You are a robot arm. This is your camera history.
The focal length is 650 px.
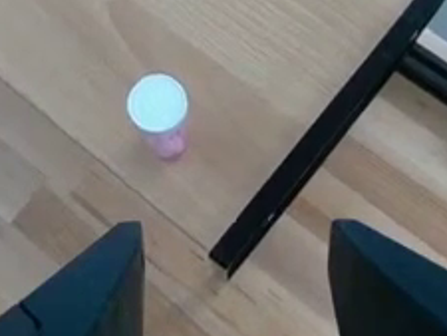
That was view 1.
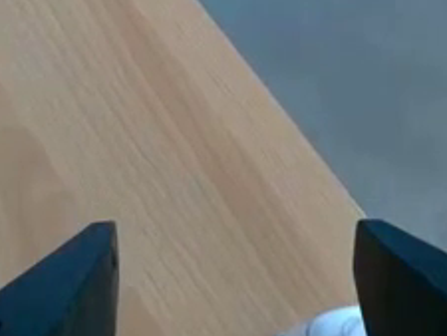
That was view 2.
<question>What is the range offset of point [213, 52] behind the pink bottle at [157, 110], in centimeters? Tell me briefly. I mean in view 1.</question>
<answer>Around 7.1 cm, I think.</answer>
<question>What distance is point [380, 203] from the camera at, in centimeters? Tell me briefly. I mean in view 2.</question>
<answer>That's 147.2 cm.</answer>
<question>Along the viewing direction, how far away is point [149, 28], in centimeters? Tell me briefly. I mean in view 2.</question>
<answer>Roughly 34.3 cm.</answer>
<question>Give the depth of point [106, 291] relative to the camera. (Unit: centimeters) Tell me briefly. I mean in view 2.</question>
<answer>Roughly 9.2 cm.</answer>
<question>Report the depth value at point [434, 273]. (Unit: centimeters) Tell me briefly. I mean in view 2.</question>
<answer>That's 8.5 cm.</answer>
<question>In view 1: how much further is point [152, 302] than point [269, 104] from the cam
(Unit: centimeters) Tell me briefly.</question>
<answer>12.9 cm behind.</answer>
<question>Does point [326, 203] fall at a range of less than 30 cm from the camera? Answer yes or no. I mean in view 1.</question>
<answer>no</answer>
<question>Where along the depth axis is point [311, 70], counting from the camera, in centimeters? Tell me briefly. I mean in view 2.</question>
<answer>About 155.7 cm from the camera.</answer>
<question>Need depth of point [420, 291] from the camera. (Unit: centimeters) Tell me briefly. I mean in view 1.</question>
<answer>7.9 cm, roughly.</answer>
